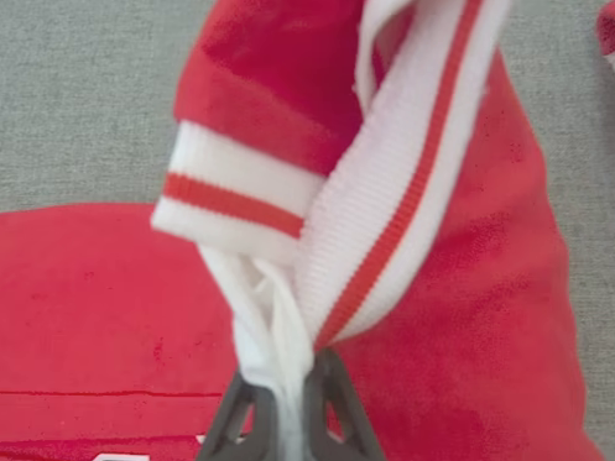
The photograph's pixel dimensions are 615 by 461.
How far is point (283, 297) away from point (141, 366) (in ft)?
0.396

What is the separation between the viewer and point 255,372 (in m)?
0.085

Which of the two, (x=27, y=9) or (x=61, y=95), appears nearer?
(x=61, y=95)

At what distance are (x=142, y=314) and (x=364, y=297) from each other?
0.129 meters

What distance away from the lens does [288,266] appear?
9.0 cm

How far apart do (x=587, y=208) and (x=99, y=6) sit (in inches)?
8.38

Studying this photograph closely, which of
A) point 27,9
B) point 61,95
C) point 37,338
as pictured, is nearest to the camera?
point 37,338

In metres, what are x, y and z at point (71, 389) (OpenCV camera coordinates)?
(-0.076, 0.052, 0.193)

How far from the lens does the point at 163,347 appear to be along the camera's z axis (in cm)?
19.3

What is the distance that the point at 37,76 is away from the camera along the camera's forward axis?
0.258 metres

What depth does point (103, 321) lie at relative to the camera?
20.1 centimetres

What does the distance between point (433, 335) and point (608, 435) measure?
8.4cm

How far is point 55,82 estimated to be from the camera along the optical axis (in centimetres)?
25.4

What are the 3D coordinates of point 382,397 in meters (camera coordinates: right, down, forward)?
(0.018, 0.039, 0.139)

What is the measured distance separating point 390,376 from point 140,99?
0.522 feet

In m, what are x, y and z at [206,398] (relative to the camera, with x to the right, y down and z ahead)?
(-0.031, 0.051, 0.181)

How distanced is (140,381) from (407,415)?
9.3 cm

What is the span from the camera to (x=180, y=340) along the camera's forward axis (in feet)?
0.632

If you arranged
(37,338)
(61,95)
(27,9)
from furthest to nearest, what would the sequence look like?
(27,9) → (61,95) → (37,338)

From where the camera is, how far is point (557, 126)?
0.715 feet

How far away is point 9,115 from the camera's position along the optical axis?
0.250 m

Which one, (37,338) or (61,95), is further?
(61,95)
